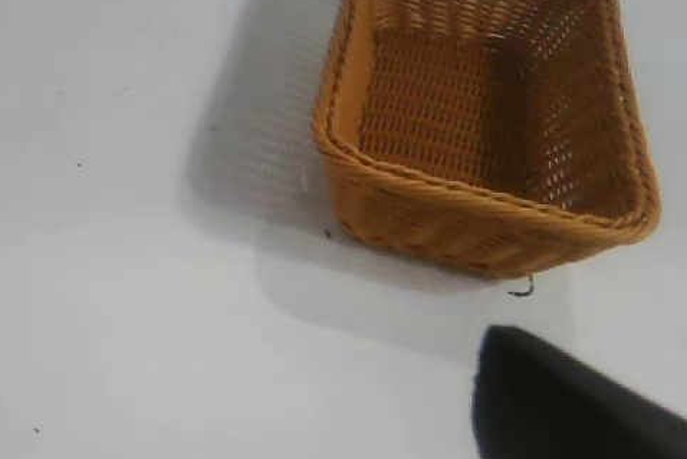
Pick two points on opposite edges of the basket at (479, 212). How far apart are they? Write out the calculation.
Real size: about 19.5 cm
Edge pixels: (324, 65), (646, 144)
Size in the image = sqrt((646 - 324)^2 + (144 - 65)^2) = 332 px
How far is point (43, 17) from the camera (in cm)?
57.7
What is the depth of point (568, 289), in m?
0.47
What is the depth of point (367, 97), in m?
0.54
